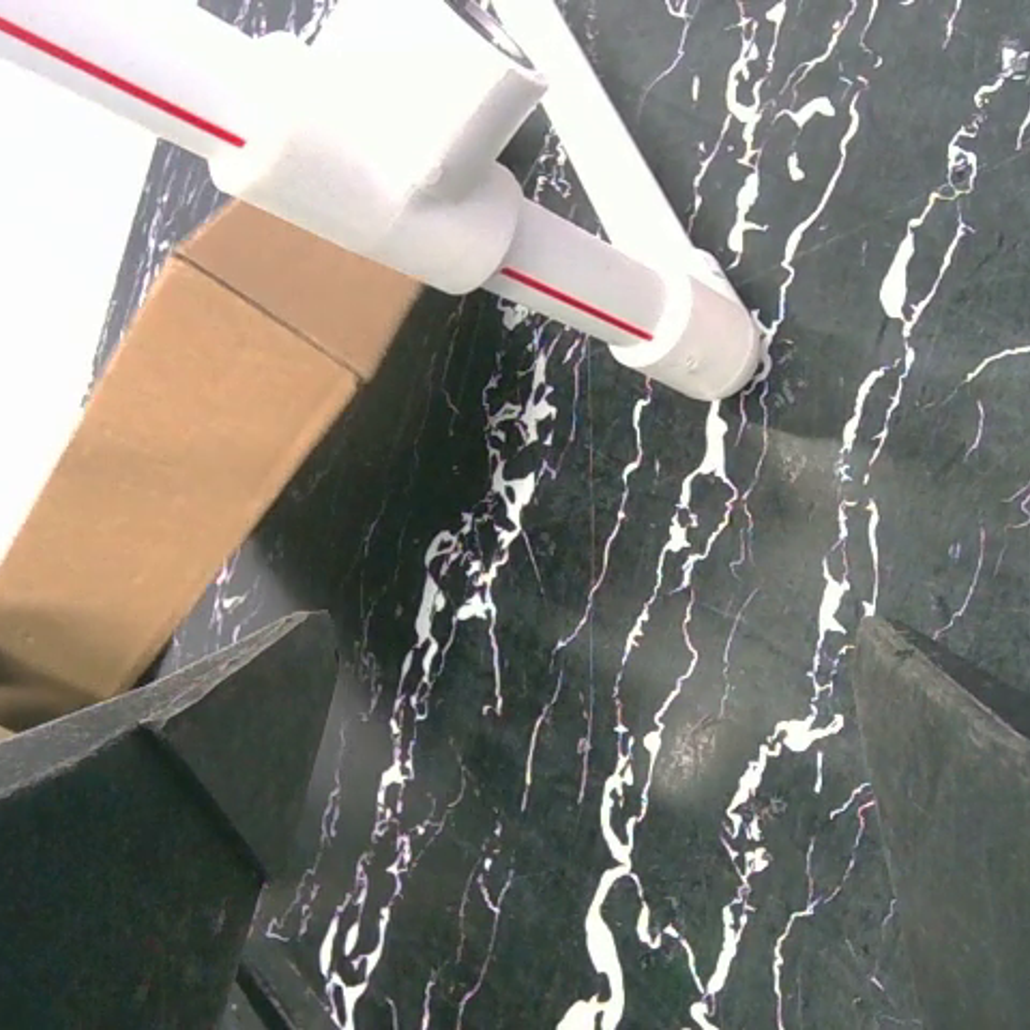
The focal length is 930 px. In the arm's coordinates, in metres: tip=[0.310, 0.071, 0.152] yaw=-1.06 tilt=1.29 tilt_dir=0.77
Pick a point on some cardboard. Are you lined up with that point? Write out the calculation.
Cardboard: at (252, 348)
Spot straight below the gripper: (945, 711)
Offset right in the image: about -0.163 m
Offset up in the image: about 0.118 m
Image right, in the arm's axes = (cos(yaw), sin(yaw)) = (cos(-1.06), sin(-1.06)) = (0.489, -0.872)
Image up, in the arm's axes = (-sin(yaw), cos(yaw)) = (0.872, 0.489)
Move = offset right * image right + offset up * image up = -0.163 * (0.489, -0.872) + 0.118 * (0.872, 0.489) = (0.023, 0.200) m
New position = tip + move = (0.310, 0.071) + (0.023, 0.200) = (0.333, 0.271) m
Distance to move = sqrt(0.023^2 + 0.200^2) = 0.201 m
Lined up (within 0.02 m)? 0.201 >= 0.02, so no
